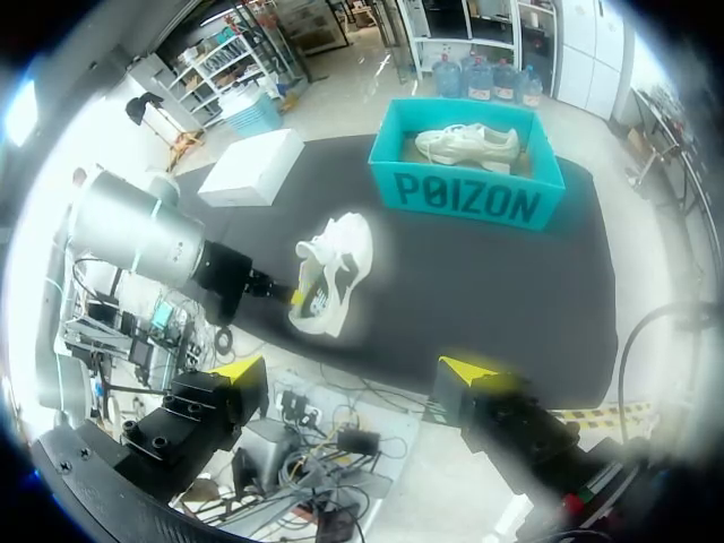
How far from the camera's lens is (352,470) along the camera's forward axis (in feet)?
2.771

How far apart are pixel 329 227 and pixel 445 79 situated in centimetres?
223.1

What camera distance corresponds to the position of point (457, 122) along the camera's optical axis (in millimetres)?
524

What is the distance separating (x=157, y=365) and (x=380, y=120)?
9.631ft

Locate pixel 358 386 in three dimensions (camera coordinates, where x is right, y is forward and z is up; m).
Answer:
(0.018, 1.097, -0.554)

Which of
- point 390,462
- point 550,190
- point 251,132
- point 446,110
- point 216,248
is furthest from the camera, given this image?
point 251,132

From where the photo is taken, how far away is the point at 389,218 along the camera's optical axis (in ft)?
1.858

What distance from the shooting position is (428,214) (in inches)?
21.15

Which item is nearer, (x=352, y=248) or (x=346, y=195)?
(x=352, y=248)

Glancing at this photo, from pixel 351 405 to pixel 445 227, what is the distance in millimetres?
928

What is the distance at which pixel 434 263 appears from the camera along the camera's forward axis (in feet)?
1.613

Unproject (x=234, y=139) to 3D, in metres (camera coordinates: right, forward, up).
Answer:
(-1.786, 2.831, 2.016)

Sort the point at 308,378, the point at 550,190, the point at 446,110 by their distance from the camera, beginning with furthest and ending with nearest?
the point at 308,378
the point at 446,110
the point at 550,190

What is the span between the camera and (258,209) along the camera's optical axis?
0.741 m

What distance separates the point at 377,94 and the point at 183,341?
3147 mm

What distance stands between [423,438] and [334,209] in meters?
1.082

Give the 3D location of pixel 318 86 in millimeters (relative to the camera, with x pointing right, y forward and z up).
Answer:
(-527, 2681, 2762)

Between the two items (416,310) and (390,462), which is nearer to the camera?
(416,310)

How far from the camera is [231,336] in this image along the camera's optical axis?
153.3cm

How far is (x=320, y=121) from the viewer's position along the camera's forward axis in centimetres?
219.1

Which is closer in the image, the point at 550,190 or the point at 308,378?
the point at 550,190

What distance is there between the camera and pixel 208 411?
6.7 centimetres

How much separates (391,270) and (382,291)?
4.9 centimetres
